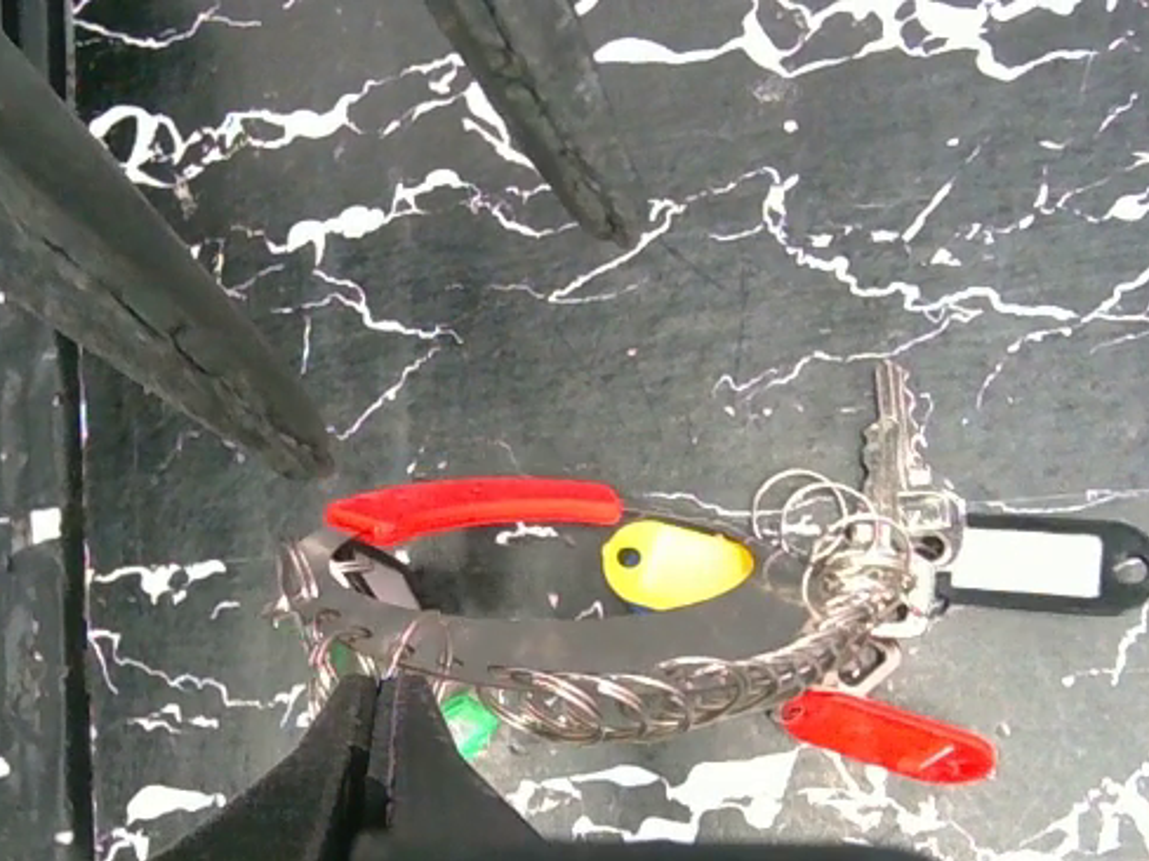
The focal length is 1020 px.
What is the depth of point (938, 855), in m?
0.241
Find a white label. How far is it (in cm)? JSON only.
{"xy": [1030, 563], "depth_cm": 23.2}
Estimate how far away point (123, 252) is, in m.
0.092
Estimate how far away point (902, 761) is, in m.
0.234
